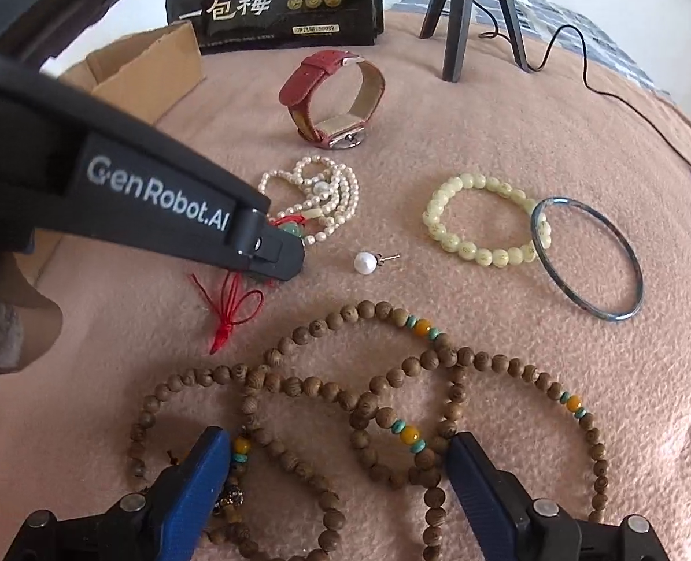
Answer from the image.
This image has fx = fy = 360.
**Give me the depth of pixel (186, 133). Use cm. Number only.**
22.2

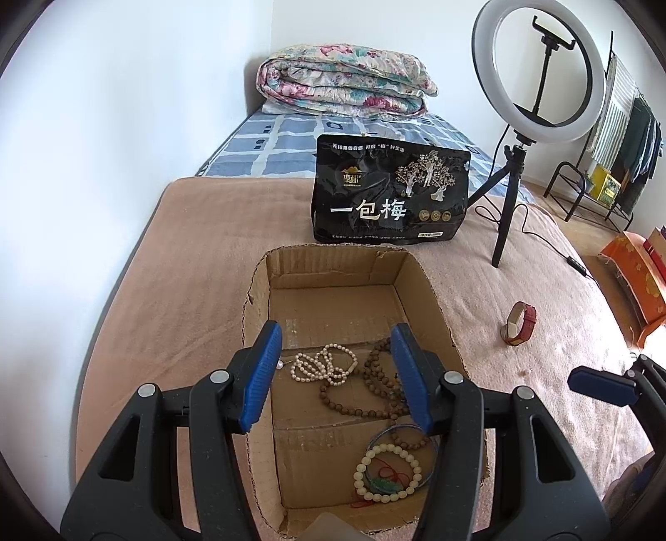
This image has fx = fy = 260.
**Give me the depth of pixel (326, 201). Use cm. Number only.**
32.7

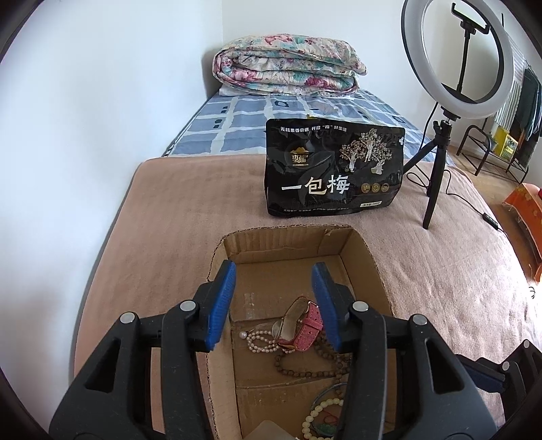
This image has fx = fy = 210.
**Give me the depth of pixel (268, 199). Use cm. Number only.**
31.3

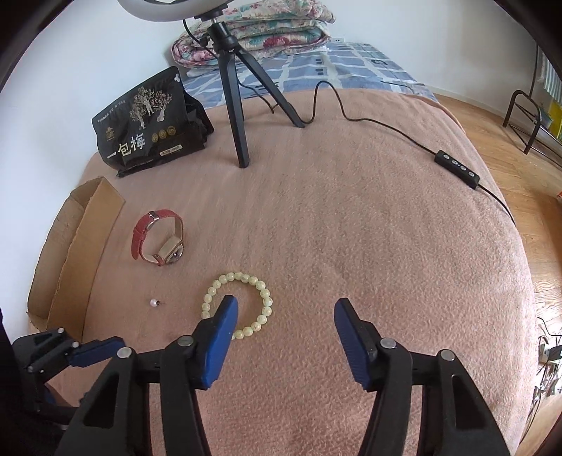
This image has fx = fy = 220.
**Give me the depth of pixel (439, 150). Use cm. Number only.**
21.5

